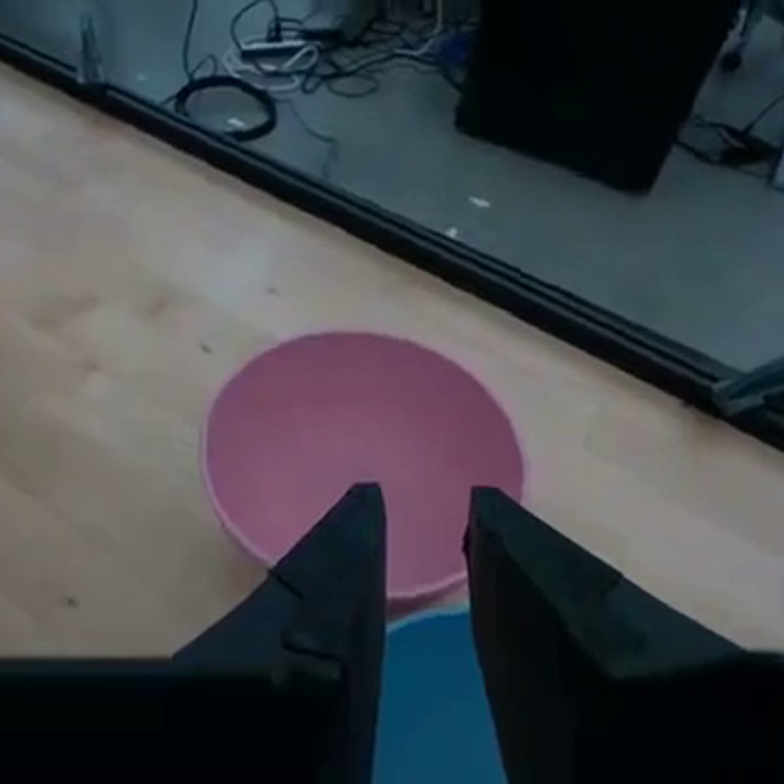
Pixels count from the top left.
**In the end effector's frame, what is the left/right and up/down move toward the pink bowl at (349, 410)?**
Left by 0.5 inches, down by 3.5 inches.

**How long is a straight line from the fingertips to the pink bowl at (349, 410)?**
10.9 inches.

